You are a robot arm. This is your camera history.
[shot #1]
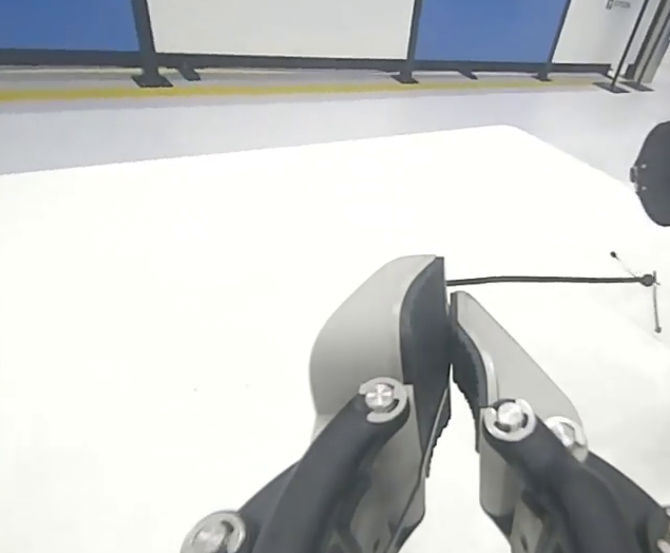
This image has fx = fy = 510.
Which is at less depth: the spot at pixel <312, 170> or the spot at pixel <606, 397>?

spot at pixel <606, 397>

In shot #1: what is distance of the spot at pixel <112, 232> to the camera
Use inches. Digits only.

17.1

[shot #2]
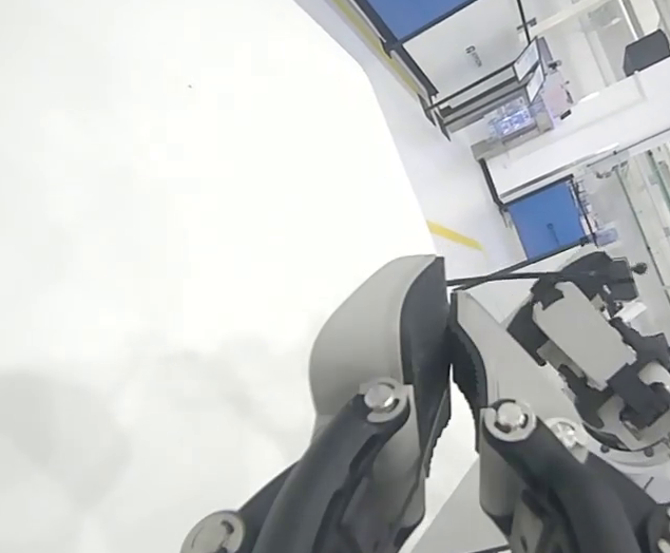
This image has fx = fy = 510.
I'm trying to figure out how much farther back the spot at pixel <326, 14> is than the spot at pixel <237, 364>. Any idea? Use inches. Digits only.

95.2

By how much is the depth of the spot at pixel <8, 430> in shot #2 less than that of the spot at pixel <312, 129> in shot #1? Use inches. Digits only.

81.6

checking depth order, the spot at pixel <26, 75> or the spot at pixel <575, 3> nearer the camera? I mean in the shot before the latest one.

spot at pixel <26, 75>

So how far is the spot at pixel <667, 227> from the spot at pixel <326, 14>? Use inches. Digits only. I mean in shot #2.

151.9

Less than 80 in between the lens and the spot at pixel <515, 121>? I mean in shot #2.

Nope

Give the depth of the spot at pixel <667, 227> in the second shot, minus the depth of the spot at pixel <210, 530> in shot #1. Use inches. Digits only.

164.3

